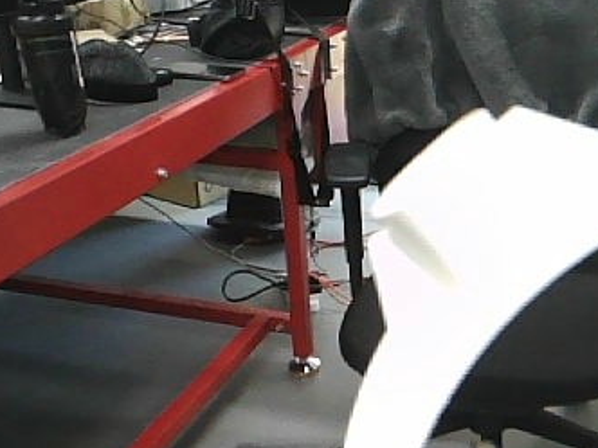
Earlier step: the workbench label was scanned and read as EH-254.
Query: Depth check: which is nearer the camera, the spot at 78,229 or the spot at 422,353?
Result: It's the spot at 422,353.
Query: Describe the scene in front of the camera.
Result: A red-framed workbench with a dark top stands on a grey floor, with a black bottle and other dark items on it. To the right is a black office chair with fuzzy grey fabric over its back, partly hidden by a bright white piece close to the camera. Cables lie on the floor under and behind the bench.
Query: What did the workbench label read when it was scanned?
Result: The workbench label read EH-254.
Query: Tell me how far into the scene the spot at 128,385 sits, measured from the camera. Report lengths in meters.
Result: Its depth is about 2.27 metres.
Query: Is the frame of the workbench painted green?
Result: No, the frame of the workbench is red.
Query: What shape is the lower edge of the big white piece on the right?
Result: It is curved, like an arc.
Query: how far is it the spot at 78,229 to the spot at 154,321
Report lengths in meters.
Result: It comes to 1.31 metres.
